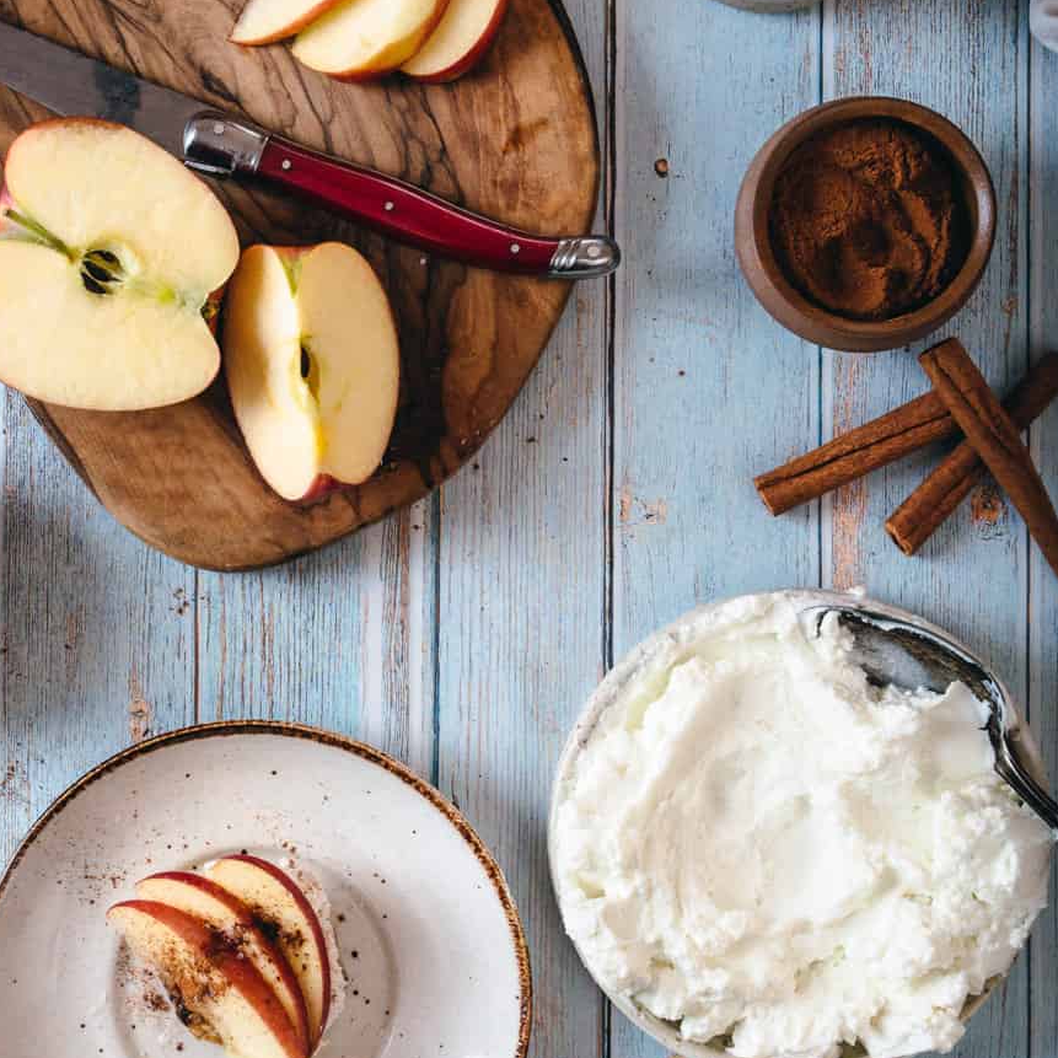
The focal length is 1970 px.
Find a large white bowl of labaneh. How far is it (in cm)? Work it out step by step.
Pixel: (789, 848)
Endpoints: (599, 689), (978, 1003)
Apparent span = √((978 − 599)² + (1003 − 689)²) = 492 px
True span ≈ 12.9 cm
Distance = focal length × true span ÷ apparent span = 1970 × 12.9 ÷ 492 = 51.7 cm
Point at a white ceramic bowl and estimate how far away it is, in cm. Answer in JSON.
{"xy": [632, 1005], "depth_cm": 51.8}
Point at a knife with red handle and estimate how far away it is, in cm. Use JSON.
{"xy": [216, 134], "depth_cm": 51.6}
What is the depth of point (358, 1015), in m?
0.543
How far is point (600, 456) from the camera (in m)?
0.554
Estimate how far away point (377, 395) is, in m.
0.517
